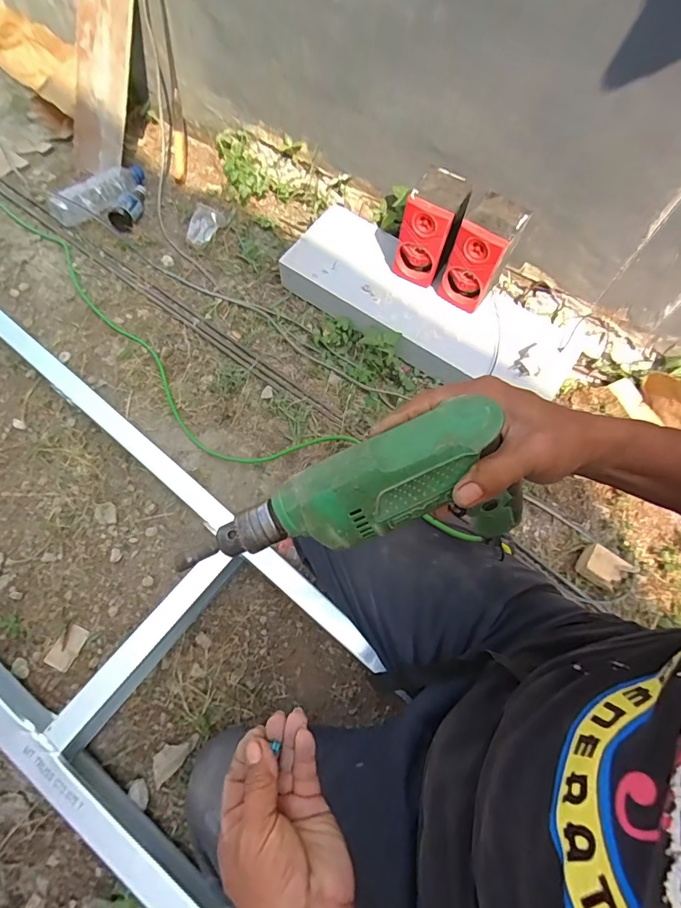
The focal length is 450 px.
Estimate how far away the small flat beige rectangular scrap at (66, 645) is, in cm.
71.6
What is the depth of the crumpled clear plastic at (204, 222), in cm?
102.3
